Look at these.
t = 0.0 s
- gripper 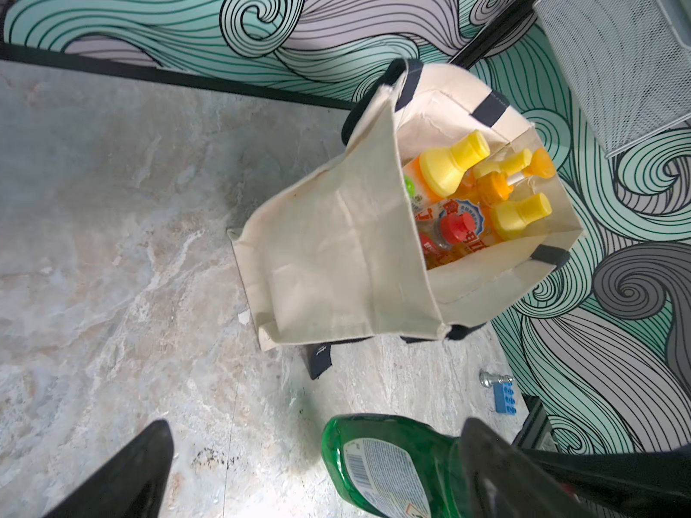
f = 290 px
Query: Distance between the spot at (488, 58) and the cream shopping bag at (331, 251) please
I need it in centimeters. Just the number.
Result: 68
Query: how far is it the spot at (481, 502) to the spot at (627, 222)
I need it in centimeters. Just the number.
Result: 70
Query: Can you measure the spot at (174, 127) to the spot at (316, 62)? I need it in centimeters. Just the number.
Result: 29
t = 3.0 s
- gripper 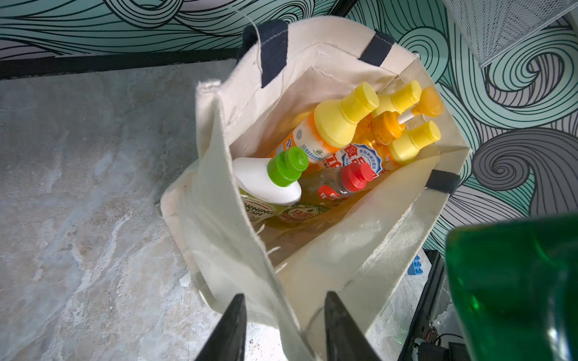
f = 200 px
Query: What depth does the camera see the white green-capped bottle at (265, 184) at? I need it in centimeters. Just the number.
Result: 22
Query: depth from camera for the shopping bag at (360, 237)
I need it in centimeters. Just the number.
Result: 19
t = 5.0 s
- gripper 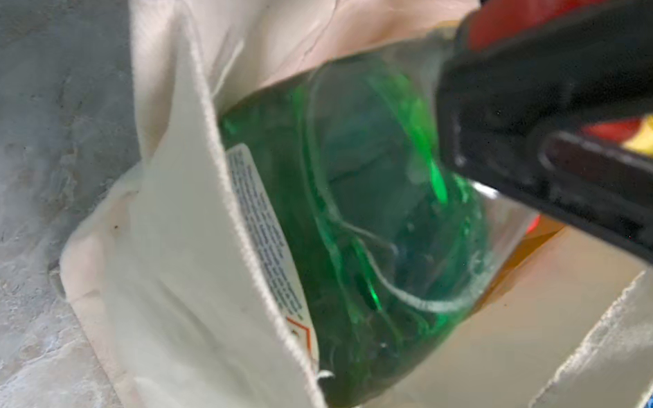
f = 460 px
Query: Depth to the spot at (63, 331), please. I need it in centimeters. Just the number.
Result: 28
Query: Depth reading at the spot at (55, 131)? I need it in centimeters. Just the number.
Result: 32
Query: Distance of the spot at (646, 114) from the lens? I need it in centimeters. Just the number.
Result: 6
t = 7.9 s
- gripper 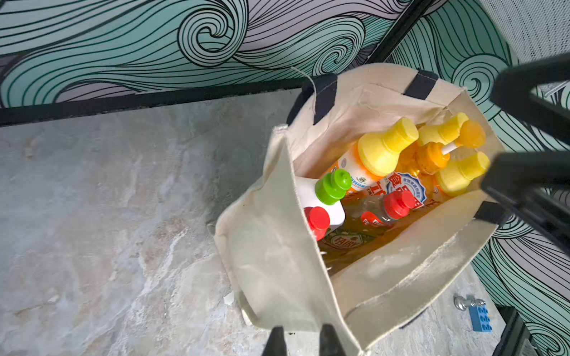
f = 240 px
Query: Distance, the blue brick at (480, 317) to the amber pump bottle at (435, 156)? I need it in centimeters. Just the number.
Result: 44
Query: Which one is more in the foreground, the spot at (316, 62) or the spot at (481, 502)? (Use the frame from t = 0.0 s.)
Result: spot at (481, 502)
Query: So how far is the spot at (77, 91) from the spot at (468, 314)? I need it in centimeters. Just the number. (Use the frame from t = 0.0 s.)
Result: 45
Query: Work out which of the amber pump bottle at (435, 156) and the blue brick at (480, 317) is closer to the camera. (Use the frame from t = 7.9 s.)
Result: amber pump bottle
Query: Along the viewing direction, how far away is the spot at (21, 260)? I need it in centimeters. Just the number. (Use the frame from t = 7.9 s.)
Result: 28
